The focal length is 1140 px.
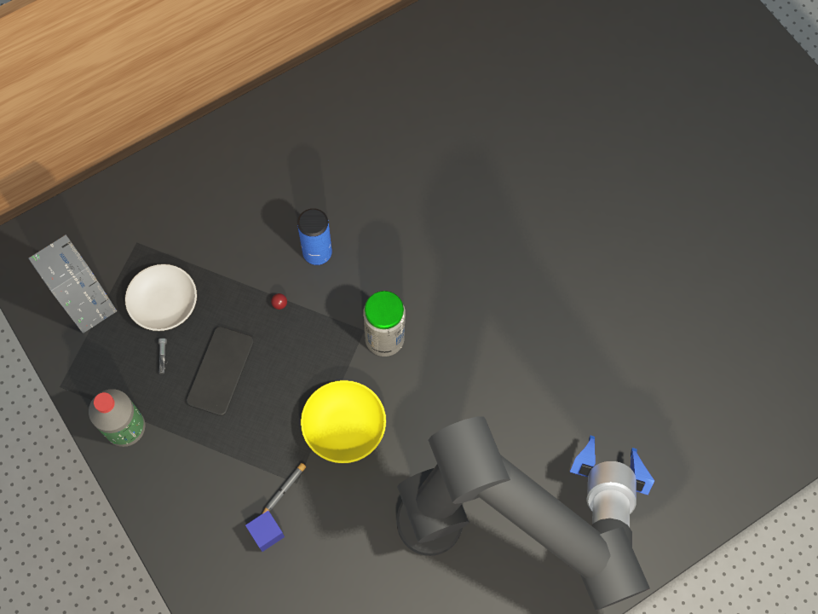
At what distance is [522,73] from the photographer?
2.21m

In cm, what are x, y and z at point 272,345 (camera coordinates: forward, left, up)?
(201.0, 24.1, -6.8)

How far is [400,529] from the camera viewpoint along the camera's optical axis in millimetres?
1868

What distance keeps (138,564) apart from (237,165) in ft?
3.60

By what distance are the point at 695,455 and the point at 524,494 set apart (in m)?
0.54

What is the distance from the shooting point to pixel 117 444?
193.3 cm

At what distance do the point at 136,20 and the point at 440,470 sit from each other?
3.035 ft

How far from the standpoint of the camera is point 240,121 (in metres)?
2.17

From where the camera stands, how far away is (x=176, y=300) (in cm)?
203.3

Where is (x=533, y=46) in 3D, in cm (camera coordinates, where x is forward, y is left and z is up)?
(223.6, -24.5, 51.0)

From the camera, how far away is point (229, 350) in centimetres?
199.7

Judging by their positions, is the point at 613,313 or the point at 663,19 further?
the point at 663,19

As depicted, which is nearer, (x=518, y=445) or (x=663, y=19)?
(x=518, y=445)

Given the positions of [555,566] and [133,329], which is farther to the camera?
[133,329]

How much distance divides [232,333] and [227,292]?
3.22 inches

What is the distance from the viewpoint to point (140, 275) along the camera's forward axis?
202.6cm

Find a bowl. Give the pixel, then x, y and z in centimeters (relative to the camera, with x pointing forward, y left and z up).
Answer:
[161, 297], at (203.5, 44.1, 1.7)

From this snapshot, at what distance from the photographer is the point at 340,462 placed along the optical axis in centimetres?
189.9
